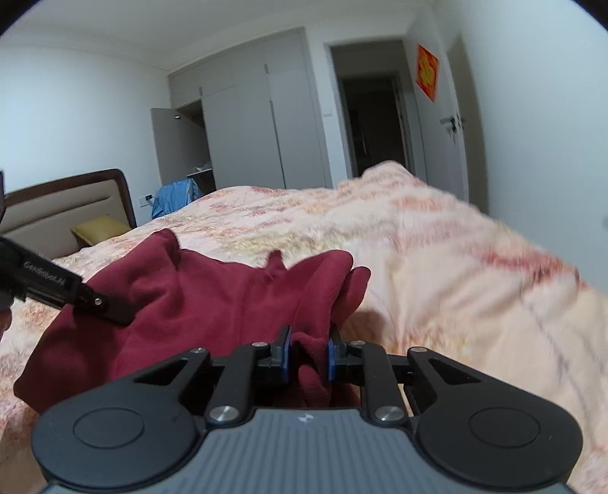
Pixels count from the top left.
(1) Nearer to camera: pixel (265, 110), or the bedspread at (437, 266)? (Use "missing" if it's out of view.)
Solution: bedspread at (437, 266)
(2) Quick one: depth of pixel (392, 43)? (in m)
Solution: 2.25
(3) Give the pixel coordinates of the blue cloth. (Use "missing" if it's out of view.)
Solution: (174, 197)
